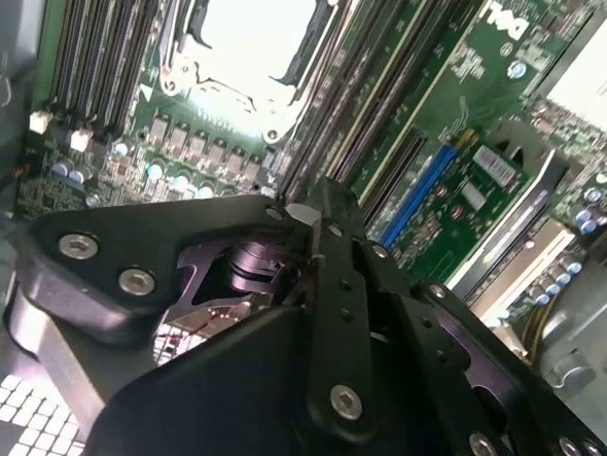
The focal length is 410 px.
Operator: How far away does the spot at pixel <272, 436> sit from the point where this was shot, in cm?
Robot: 6.1
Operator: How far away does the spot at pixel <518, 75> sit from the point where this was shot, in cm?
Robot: 19.5
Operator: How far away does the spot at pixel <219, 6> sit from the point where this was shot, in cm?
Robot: 17.9
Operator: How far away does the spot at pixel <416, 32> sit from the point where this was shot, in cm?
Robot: 18.6
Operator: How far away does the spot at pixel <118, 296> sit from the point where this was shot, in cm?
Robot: 6.8
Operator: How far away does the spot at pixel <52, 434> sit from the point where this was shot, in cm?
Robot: 16.3
